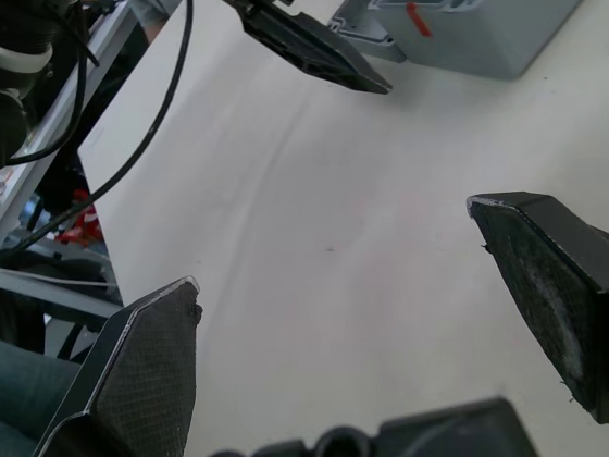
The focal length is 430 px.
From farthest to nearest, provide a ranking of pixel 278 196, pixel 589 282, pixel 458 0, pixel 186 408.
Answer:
pixel 278 196 > pixel 458 0 > pixel 186 408 > pixel 589 282

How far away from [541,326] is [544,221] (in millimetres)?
21

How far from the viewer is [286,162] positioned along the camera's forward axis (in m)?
0.279

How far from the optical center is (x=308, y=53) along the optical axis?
0.234 m

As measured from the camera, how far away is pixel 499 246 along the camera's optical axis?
92 mm

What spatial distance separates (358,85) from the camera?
0.777ft

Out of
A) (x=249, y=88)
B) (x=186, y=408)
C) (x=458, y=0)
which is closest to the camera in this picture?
(x=186, y=408)

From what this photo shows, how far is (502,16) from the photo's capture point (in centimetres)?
17.8

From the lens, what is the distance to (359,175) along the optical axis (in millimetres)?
237

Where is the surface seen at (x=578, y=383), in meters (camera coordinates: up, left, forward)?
(-0.026, -0.046, 0.070)

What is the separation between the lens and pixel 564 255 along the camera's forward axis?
0.066 m

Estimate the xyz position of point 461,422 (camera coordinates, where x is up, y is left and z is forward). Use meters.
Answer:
(-0.022, -0.018, 0.047)

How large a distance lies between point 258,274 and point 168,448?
16.3cm

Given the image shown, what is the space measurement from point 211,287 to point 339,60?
14.8 centimetres

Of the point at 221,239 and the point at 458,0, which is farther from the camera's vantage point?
the point at 221,239

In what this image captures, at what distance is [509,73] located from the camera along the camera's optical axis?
0.197 metres

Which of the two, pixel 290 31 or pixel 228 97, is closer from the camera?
pixel 290 31

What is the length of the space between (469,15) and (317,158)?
4.56 inches

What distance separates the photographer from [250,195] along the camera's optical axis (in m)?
0.279

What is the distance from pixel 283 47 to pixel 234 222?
0.110m

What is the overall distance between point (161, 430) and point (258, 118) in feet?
0.930

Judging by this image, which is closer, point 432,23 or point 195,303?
point 195,303

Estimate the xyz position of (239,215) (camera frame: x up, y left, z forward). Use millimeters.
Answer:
(8, 42, 274)
